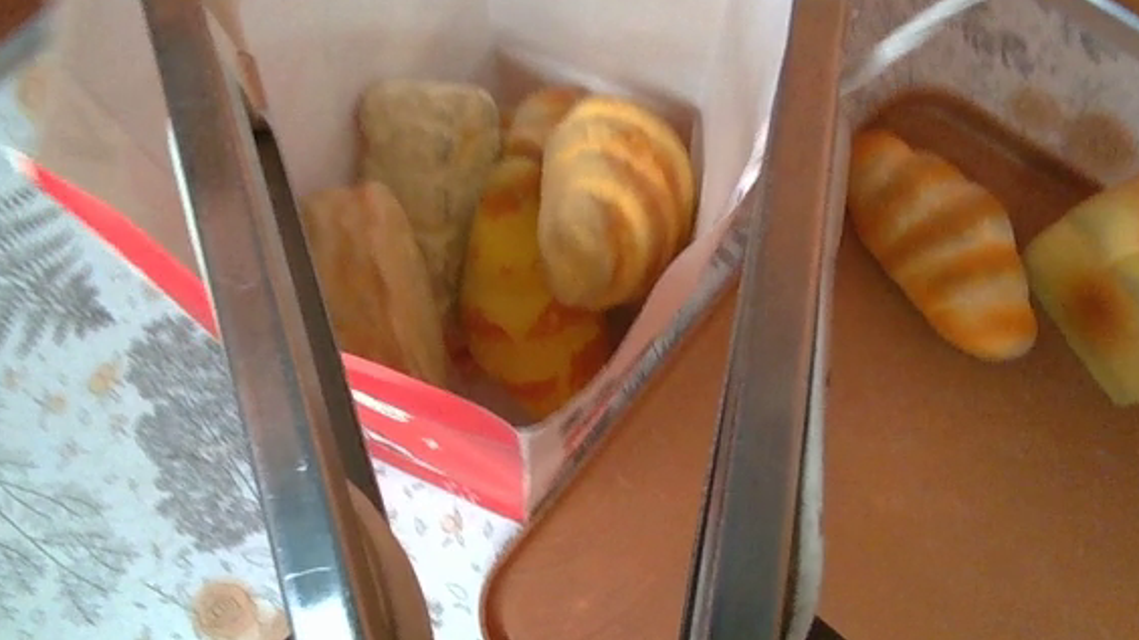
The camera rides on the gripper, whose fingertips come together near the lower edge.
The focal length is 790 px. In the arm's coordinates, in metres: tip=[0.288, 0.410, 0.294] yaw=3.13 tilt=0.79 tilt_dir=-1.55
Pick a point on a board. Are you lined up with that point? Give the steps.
Board: at (859, 560)
Where the gripper would land, going straight down: (572, 626)
Gap right in the image: about 0.135 m
Gap up in the image: about 0.028 m
Image right, in the arm's axes = (cos(yaw), sin(yaw)) = (cos(3.13), sin(3.13)) = (-1.000, 0.012)
Image up, in the arm's axes = (-sin(yaw), cos(yaw)) = (-0.012, -1.000)
Move = gap right * image right + gap up * image up = 0.135 * (-1.000, 0.012) + 0.028 * (-0.012, -1.000) = (-0.135, -0.026) m
Goal = tip + move = (0.288, 0.410) + (-0.135, -0.026) = (0.153, 0.384) m
Length of the move = sqrt((-0.135)^2 + (-0.026)^2) = 0.137 m
Lined up (within 0.02 m)? 0.137 >= 0.02, so no
